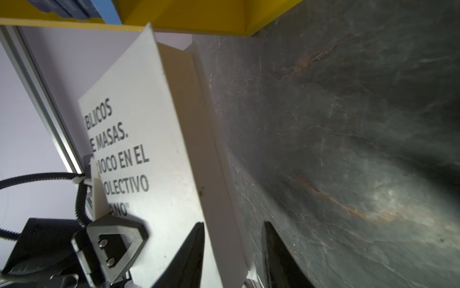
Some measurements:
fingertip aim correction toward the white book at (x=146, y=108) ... Left by 61mm, then up by 53mm.
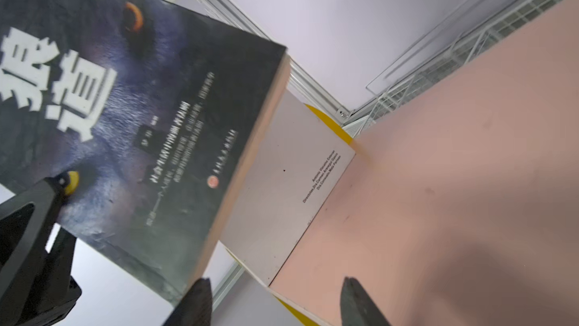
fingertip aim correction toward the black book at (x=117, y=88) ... Left by 95mm, then up by 39mm.
